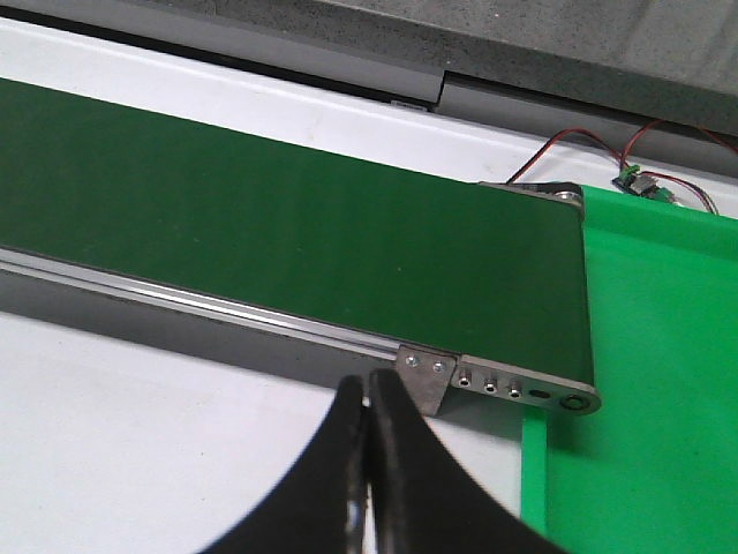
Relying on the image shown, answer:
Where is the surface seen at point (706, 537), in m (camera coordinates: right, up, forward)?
(0.195, -0.157, 0.327)

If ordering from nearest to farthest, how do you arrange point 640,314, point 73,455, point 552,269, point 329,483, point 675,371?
point 329,483
point 73,455
point 552,269
point 675,371
point 640,314

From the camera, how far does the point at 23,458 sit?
31.4cm

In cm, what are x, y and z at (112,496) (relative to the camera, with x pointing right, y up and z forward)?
(-13.6, -12.5, 30.8)

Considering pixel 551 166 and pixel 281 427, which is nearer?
pixel 281 427

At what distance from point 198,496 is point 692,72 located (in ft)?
1.685

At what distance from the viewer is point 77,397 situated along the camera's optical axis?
34.1cm

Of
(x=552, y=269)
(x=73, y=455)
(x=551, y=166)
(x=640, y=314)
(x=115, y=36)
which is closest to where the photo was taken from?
(x=73, y=455)

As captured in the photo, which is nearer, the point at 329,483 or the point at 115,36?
the point at 329,483

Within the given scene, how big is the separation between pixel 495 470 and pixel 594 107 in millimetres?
369

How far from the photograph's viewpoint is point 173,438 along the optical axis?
33.2cm

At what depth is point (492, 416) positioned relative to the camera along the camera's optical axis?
0.366 metres

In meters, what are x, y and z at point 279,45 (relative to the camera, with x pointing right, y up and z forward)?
(-0.084, 0.213, 0.559)

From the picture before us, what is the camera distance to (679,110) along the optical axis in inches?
19.83

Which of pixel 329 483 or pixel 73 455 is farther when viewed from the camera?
pixel 73 455

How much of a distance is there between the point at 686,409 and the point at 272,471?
0.896 ft

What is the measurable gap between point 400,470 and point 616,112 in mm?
549

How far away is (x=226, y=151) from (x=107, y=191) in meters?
0.082

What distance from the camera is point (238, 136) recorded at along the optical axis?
1.344ft

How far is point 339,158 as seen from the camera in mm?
408

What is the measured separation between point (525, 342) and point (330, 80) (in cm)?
36.8

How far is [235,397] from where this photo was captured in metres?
0.353

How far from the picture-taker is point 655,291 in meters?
0.450
